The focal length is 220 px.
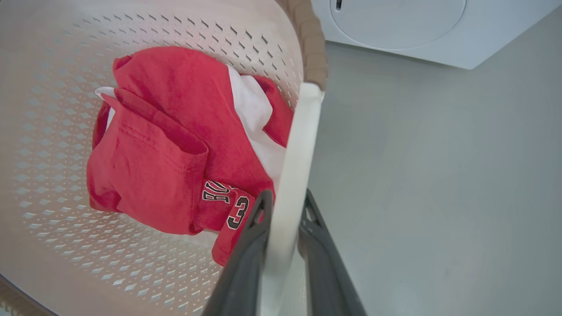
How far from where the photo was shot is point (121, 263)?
183mm

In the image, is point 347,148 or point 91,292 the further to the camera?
point 347,148

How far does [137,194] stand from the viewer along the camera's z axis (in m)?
0.178

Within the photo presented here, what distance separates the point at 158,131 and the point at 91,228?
131 mm

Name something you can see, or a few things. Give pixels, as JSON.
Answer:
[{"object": "white washing machine", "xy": [395, 30]}]

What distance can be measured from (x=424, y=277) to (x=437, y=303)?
2.7 cm

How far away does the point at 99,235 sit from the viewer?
0.667ft

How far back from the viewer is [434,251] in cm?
19.6

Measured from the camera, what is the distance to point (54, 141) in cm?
20.1

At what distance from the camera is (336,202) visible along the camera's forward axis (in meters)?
0.215

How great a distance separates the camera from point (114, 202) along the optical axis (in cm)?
20.8

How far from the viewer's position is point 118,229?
216 mm

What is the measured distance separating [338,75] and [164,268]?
24.2 centimetres

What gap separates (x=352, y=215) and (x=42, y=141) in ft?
0.997

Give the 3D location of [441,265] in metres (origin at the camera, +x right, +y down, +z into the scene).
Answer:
(0.149, 0.084, 0.194)

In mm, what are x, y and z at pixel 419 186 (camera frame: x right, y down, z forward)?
(131, 11, 199)
